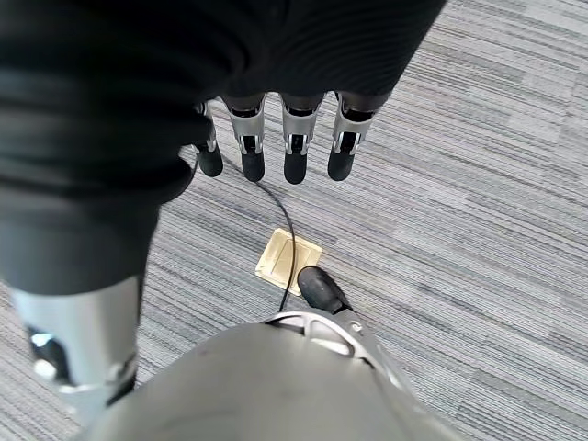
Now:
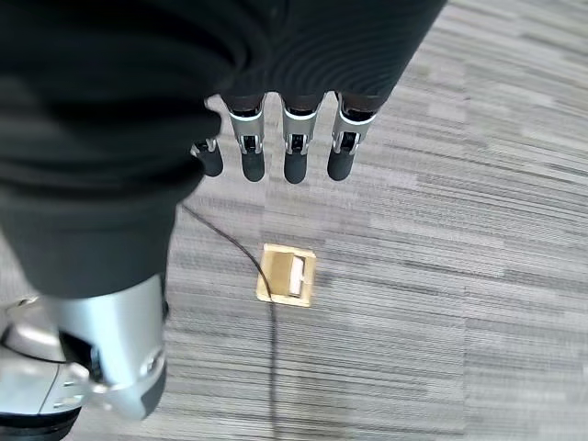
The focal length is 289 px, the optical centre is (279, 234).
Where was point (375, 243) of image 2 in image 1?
[391, 256]
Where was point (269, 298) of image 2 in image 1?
[268, 277]
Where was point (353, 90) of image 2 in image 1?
on the gripper
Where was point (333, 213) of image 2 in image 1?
[355, 213]
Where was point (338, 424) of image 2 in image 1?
hidden
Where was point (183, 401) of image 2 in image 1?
[168, 339]
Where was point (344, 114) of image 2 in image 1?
on the gripper
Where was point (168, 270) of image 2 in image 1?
[187, 226]
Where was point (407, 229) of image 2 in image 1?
[435, 250]
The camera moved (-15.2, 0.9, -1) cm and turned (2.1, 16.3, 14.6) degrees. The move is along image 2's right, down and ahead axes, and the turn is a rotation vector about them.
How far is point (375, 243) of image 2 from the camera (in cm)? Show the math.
In image 1: (391, 256)
Lens distortion: small
With the camera's turn undone = (391, 256) rotated by (-2.1, -16.3, -14.6) degrees = (308, 248)
Parallax in x = 308 - 375 = -67 px
Pixels from centre = 308 - 279 = 29 px
Depth = (focal length * move right - pixels from centre * move ahead) / parallax = (289 * (-15.2) - 29 * (-1)) / (-67) = (-4392.8 - (-29)) / (-67) = -4363.8 / (-67) = 65.1 cm
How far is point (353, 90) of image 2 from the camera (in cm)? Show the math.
In image 1: it moves with the camera, so can't triangulate
Estimated depth: about 8.5 cm
